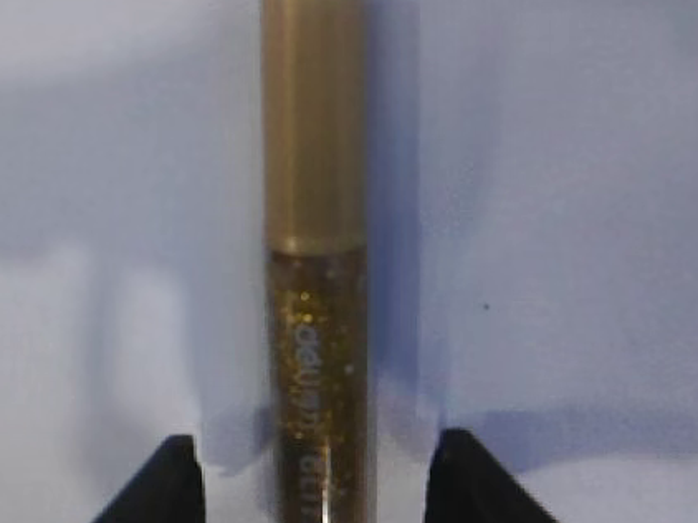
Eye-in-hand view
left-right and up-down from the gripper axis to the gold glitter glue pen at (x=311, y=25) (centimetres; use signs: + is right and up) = [0.1, 6.1]
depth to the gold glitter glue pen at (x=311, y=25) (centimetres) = 9.9
